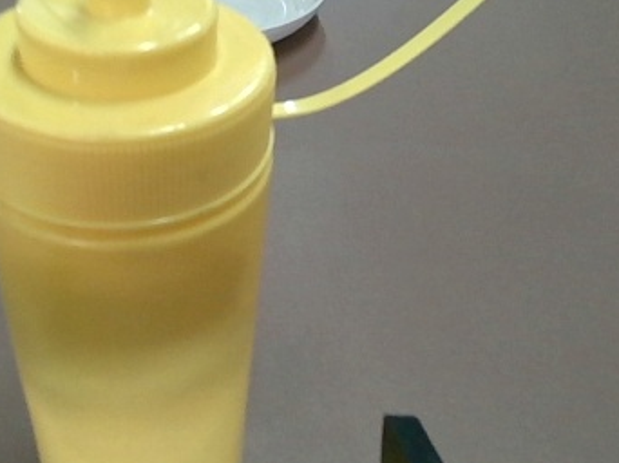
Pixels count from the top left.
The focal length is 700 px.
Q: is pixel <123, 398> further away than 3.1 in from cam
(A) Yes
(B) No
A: A
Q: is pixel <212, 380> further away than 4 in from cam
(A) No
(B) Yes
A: B
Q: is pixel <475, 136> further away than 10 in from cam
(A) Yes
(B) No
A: A
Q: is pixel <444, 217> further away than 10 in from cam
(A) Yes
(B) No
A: A
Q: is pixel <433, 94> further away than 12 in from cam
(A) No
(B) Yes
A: B
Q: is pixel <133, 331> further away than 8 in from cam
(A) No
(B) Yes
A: A
